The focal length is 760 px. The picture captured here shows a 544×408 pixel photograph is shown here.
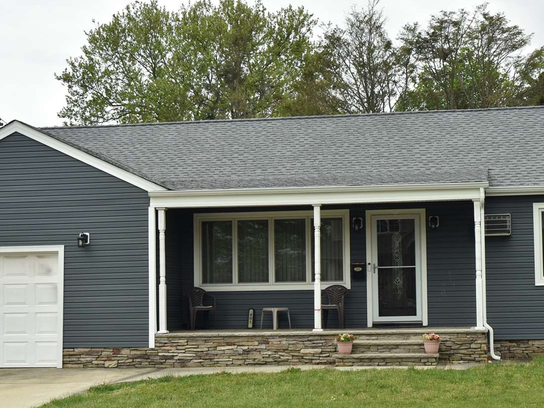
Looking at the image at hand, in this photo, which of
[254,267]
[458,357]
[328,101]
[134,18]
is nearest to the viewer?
[458,357]

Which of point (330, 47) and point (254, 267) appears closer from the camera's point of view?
point (254, 267)

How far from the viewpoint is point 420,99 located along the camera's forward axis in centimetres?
3132

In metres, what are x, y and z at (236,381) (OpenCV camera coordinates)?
(-0.47, 2.40, 10.17)

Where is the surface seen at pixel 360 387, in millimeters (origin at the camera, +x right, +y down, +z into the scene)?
(1102, 2291, 9293)

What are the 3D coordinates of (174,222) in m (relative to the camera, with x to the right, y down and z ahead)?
(-1.83, 0.35, 14.50)

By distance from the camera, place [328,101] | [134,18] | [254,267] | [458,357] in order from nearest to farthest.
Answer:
[458,357], [254,267], [328,101], [134,18]

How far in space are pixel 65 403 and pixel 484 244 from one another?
7.64 metres

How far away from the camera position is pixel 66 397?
371 inches

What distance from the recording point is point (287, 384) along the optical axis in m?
9.73

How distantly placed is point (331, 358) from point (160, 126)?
771 centimetres

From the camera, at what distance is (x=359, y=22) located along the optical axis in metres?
32.0

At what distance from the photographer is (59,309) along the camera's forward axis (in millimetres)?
13252

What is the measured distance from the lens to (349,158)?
14.8m

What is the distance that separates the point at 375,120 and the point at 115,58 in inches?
900

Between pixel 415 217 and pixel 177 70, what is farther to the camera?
pixel 177 70

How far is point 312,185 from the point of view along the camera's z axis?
12814 mm

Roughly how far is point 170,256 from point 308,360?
11.1ft

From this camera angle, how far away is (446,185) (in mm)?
12213

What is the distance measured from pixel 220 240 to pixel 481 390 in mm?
6940

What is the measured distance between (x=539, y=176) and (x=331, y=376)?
567cm

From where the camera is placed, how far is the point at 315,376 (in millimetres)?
10329

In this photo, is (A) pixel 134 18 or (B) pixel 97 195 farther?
(A) pixel 134 18
